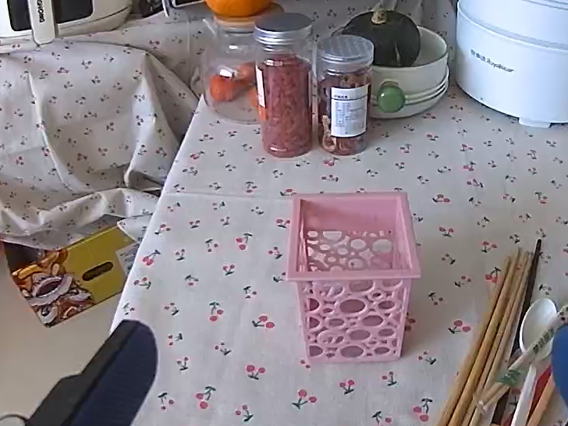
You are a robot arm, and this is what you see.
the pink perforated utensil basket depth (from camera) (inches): 11.4
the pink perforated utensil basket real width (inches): 2.9
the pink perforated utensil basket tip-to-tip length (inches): 4.6
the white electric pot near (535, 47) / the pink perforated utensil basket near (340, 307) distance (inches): 15.2
